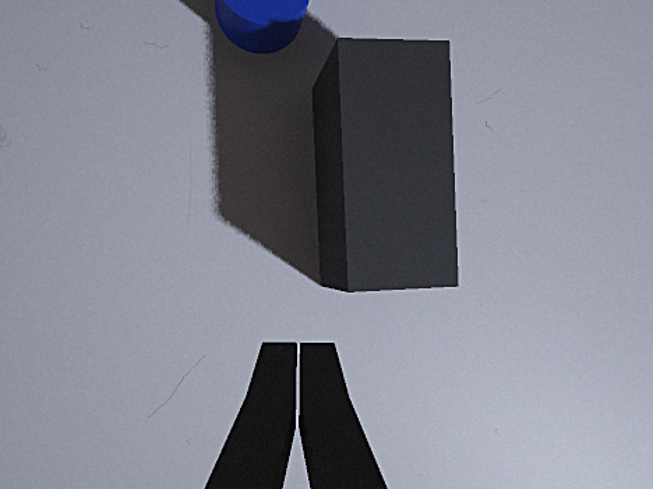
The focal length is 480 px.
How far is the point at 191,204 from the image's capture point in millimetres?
243

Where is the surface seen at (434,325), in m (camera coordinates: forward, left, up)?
(0.269, -0.060, -0.046)

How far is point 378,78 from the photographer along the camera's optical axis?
0.675 feet

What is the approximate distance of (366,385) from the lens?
0.850ft

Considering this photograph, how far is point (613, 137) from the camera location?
0.298 meters

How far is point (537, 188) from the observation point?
0.938 ft

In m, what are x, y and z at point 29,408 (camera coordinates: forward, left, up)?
(0.222, 0.147, -0.082)

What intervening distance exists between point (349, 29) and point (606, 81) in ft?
0.515

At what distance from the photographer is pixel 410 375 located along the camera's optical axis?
0.265 metres

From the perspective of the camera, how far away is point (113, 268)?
0.766 ft

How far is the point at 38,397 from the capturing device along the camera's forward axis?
0.223 metres

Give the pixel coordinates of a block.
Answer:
(385, 166)
